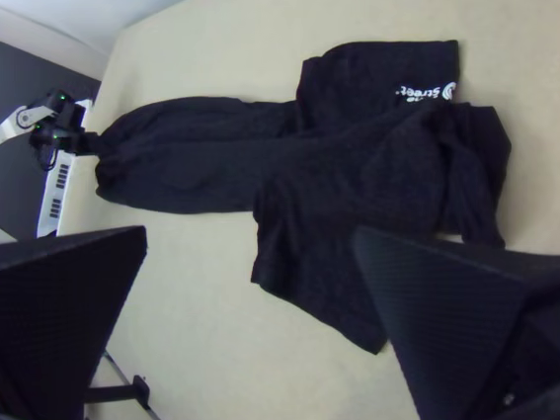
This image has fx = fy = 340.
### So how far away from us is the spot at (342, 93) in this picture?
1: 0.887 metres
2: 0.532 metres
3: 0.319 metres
3

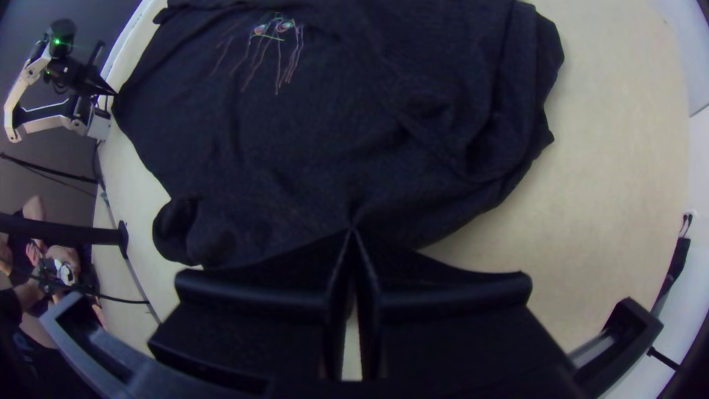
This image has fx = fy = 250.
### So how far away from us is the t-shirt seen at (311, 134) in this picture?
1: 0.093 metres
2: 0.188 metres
2

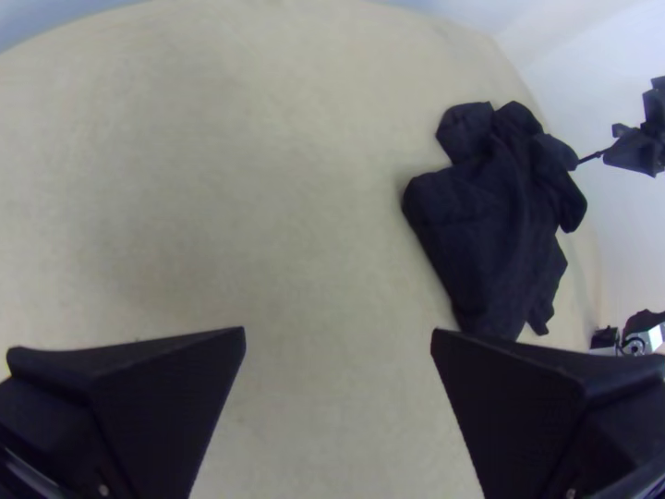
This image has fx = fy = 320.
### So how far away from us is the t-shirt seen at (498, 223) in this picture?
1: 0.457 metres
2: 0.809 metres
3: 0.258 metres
3

